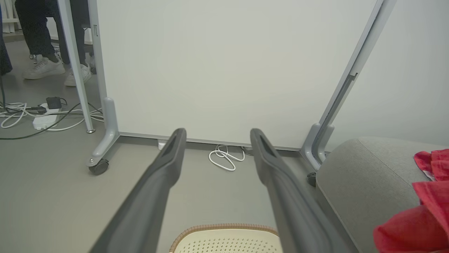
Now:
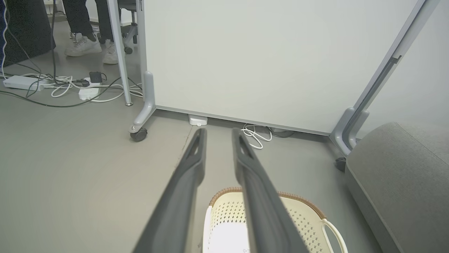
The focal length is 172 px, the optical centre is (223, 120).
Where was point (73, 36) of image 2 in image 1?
[33, 57]
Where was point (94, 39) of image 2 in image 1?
[56, 60]
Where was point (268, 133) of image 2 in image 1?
[241, 153]
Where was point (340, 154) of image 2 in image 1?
[311, 169]
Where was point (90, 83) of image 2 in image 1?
[47, 110]
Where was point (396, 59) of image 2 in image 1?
[353, 76]
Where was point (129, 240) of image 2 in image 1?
out of view
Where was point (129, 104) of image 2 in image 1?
[90, 131]
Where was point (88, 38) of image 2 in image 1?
[49, 59]
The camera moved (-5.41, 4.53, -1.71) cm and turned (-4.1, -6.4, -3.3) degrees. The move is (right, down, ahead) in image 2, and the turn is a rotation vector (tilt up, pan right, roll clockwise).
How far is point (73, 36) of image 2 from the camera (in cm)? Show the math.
In image 1: (33, 57)
Lens distortion: too large to triangulate
Depth ~ 140.2 cm
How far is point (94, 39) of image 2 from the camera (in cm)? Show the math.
In image 1: (56, 60)
Lens distortion: too large to triangulate
Depth ~ 153.4 cm
